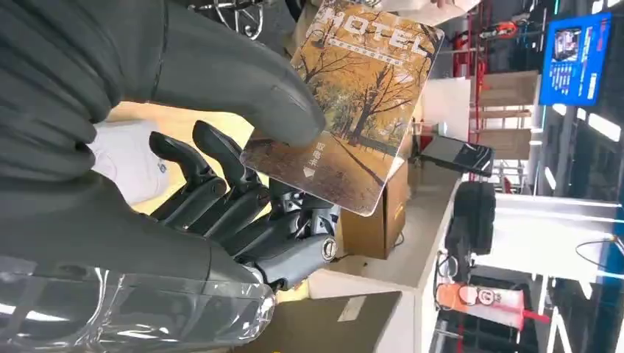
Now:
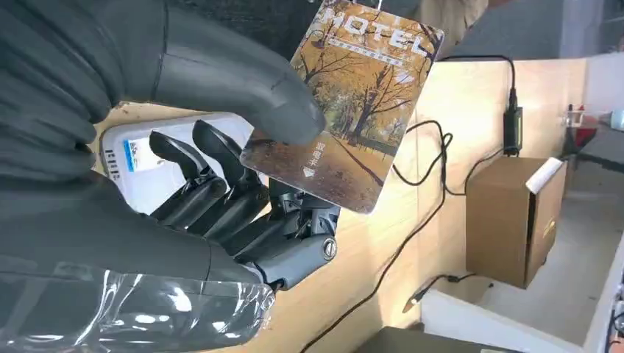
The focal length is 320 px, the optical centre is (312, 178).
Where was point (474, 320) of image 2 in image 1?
[349, 285]
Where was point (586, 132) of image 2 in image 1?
[426, 138]
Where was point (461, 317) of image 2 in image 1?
[339, 285]
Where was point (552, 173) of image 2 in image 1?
[397, 168]
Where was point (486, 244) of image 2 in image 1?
[357, 227]
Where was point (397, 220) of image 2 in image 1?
hidden
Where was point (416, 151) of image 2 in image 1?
hidden
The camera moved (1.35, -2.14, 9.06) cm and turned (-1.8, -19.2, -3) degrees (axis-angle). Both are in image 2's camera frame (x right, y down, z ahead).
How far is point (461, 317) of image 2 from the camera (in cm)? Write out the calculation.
In image 1: (339, 285)
Lens distortion: small
With the camera's turn undone = (339, 285) rotated by (1.8, 19.2, 3) degrees = (448, 287)
Disparity in y = 287 − 317 = -30 px
Pixels from centre = 287 − 178 = 109 px
Depth = (focal length × move down − pixels from centre × move ahead) / disparity = (320 × (-2.14) − 109 × 9.06) / (-30) = (-684.8 − 987.54) / (-30) = -1672.34 / (-30) = 55.7 cm
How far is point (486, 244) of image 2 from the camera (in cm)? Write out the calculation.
In image 1: (357, 227)
Lens distortion: small
With the camera's turn undone = (357, 227) rotated by (1.8, 19.2, 3) degrees = (473, 227)
Disparity in y = 227 − 244 = -17 px
Pixels from centre = 227 − 178 = 49 px
Depth = (focal length × move down − pixels from centre × move ahead) / disparity = (320 × (-2.14) − 49 × 9.06) / (-17) = (-684.8 − 443.94) / (-17) = -1128.74 / (-17) = 66.4 cm
